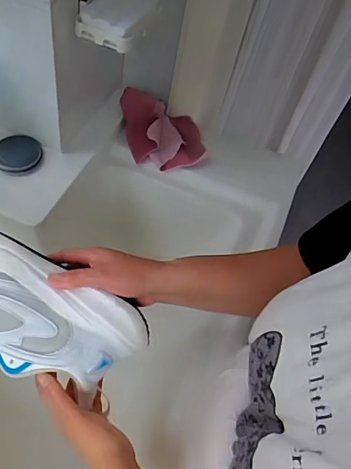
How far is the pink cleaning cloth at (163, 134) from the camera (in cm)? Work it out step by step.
Edges: (125, 134), (200, 134)
Actual size ≈ 13.9 cm
Size in the image = 200 - 125 = 75 px
Focal length ≈ 430 px
Distance from the camera = focal length × actual size / size in the image = 430 × 13.9 / 75 = 79.7 cm
